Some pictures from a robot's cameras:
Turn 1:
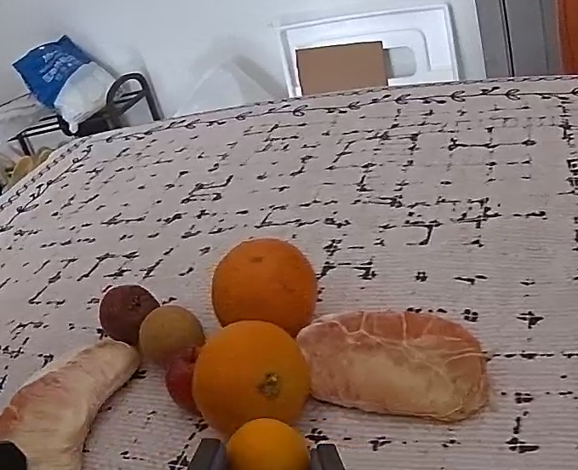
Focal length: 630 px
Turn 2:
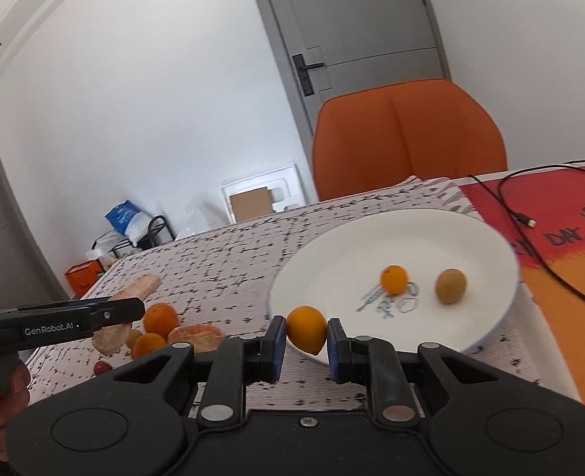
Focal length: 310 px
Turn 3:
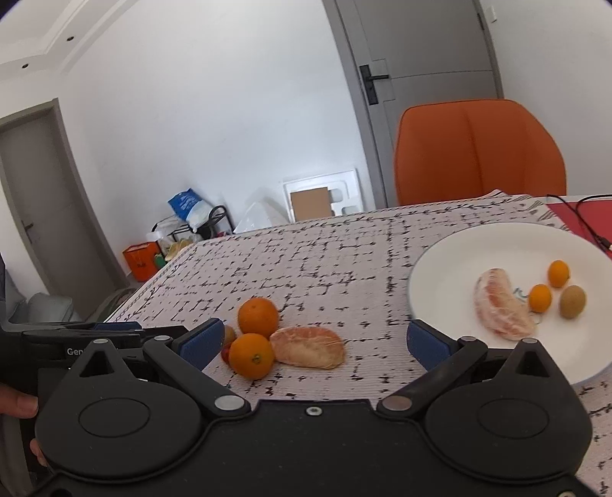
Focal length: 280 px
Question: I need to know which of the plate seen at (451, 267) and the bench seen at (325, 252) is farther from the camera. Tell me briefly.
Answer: I think the bench.

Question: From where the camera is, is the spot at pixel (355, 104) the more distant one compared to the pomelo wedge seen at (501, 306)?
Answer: yep

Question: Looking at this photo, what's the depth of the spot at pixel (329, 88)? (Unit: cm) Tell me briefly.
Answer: 141.5cm, roughly.

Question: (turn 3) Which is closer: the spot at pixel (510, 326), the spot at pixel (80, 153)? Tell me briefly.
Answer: The spot at pixel (510, 326) is closest.

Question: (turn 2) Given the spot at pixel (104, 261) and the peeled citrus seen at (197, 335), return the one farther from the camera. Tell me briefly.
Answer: The spot at pixel (104, 261).

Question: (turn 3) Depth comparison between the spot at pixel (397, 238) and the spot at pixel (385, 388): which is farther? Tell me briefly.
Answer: The more distant is the spot at pixel (397, 238).

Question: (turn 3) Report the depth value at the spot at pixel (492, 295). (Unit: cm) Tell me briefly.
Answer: 19.6cm.

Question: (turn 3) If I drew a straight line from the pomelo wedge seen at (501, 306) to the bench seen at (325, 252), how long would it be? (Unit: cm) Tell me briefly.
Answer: Just about 24.1cm.

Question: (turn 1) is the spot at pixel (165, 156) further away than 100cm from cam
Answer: nope

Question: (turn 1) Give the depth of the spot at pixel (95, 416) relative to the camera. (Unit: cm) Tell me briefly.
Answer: It's about 23.0cm away.

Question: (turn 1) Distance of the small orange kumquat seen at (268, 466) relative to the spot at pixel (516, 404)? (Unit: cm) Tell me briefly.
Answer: It's about 9.7cm.

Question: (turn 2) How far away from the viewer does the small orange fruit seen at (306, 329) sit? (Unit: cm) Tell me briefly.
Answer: Approximately 13.1cm.

